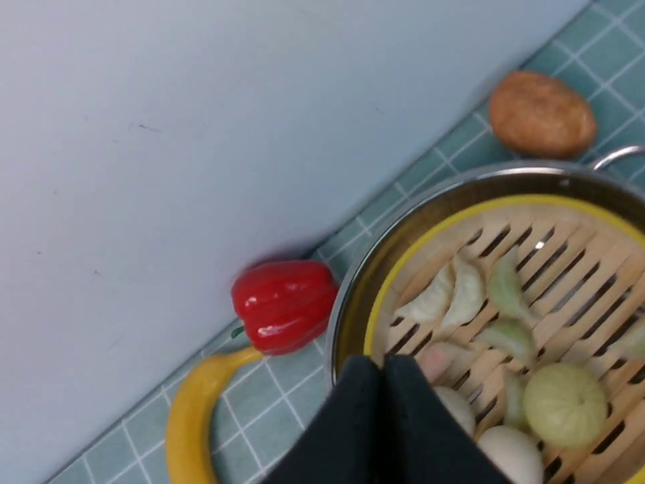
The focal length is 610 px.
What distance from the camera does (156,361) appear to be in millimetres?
543

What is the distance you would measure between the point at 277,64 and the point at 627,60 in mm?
308

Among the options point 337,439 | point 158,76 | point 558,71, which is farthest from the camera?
point 558,71

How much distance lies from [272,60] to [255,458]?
0.329 metres

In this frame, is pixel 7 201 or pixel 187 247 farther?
pixel 187 247

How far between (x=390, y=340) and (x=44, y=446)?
338 millimetres

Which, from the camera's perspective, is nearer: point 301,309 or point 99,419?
point 301,309

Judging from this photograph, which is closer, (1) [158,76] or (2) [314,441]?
(2) [314,441]

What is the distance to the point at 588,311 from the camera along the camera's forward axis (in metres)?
0.392

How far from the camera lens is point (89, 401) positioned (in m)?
0.543

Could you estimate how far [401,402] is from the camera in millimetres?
94

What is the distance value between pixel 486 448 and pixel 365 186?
248 mm

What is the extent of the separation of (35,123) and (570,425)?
1.114 feet

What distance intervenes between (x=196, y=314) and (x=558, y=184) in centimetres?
30.8

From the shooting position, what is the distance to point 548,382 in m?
0.371

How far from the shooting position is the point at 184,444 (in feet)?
1.698

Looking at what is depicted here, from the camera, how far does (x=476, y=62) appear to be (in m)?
0.495

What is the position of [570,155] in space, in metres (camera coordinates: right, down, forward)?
(0.191, -0.067, 0.457)

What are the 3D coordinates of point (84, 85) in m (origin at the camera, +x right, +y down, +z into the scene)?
(-0.116, -0.077, 0.310)

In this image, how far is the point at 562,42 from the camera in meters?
0.515

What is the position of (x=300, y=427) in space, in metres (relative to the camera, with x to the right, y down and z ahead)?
(-0.018, 0.155, 0.510)

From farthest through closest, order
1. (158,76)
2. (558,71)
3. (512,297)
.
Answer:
(558,71), (512,297), (158,76)

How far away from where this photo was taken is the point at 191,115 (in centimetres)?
36.0
